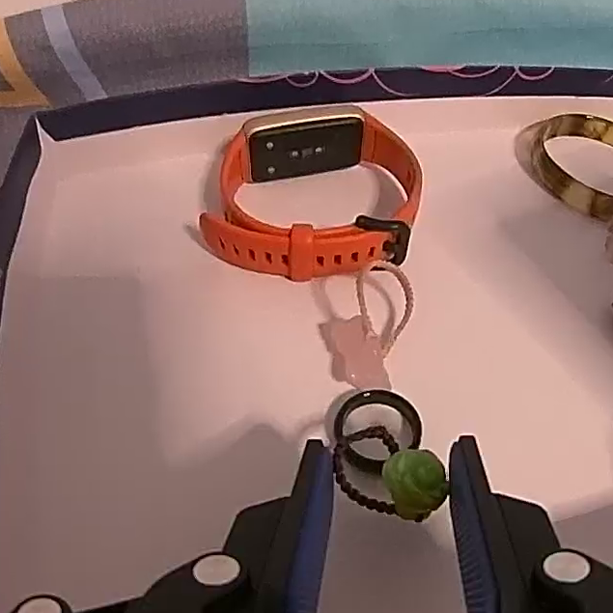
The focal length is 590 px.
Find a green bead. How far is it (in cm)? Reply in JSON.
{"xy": [412, 473], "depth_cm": 12.0}
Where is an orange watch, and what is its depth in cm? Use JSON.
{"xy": [299, 142], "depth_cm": 19.7}
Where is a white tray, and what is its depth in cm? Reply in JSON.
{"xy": [160, 390], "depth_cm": 15.0}
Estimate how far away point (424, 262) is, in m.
0.189
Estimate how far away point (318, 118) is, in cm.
19.4
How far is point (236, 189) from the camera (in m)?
0.194
